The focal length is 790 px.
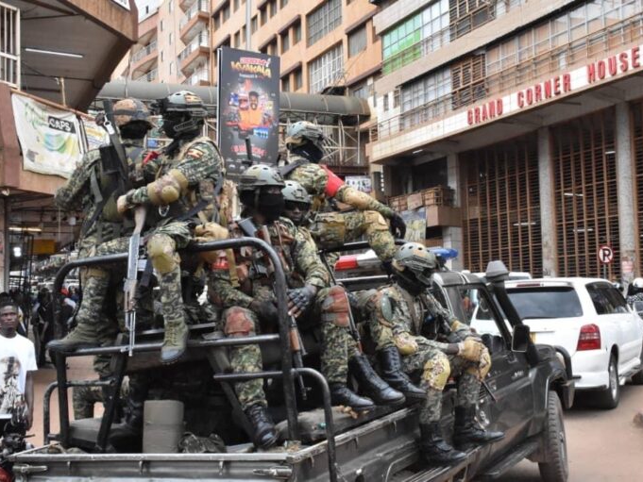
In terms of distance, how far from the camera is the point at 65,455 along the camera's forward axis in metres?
3.69

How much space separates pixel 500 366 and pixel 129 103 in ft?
10.1

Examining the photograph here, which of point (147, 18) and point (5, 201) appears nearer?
point (5, 201)

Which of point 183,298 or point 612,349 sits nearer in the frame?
point 183,298

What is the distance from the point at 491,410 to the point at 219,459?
2.45 metres

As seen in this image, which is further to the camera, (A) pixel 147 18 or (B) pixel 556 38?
(A) pixel 147 18

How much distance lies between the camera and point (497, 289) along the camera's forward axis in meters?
5.86

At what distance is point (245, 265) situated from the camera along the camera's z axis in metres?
4.34

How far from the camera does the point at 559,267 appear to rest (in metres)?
24.3

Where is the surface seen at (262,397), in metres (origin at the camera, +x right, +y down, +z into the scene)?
(-0.28, 0.75, 3.77)

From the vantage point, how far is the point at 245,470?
3.25 meters

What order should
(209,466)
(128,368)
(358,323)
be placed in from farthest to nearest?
1. (358,323)
2. (128,368)
3. (209,466)

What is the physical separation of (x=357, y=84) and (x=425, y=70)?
856cm

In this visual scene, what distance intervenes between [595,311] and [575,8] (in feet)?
48.7

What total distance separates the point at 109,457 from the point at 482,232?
82.8ft

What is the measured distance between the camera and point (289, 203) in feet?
15.3

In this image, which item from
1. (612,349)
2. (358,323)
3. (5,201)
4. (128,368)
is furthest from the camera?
(5,201)

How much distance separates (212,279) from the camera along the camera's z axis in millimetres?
4228

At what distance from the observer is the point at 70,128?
1218 cm

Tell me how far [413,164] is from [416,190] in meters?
1.04

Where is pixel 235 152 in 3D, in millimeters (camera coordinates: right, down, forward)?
(-1644, -1698, 15148)

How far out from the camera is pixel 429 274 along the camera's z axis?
4.94 metres

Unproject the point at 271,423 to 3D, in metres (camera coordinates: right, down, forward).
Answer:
(-0.23, 0.85, 3.67)
